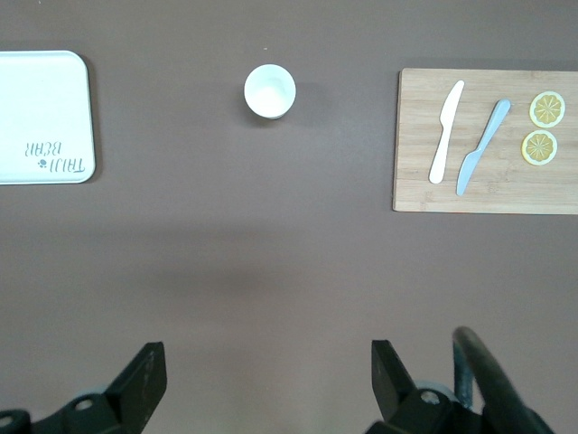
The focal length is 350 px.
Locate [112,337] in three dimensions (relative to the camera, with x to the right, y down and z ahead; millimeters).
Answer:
(-335, 223, 650)

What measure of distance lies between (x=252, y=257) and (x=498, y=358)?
1.612 ft

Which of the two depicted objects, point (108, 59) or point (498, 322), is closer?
point (108, 59)

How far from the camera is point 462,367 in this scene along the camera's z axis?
0.124m

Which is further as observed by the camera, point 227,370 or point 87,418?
point 227,370

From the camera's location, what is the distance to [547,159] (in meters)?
0.593

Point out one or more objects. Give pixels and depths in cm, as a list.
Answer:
- tray (37, 99): 59.8 cm

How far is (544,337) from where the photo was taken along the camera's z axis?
63.9 centimetres

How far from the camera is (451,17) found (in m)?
0.575

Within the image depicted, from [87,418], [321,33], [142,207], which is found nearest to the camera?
[87,418]

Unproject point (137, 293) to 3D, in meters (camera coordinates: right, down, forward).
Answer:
(-0.282, 0.138, 0.639)

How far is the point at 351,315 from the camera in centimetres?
63.9

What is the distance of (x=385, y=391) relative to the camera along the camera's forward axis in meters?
0.127

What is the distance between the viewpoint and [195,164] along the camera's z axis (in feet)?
2.001

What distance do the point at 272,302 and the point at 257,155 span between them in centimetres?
26.6

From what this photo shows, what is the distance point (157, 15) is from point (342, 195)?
1.430ft

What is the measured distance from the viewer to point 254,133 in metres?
0.603

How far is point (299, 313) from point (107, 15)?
61.1 cm
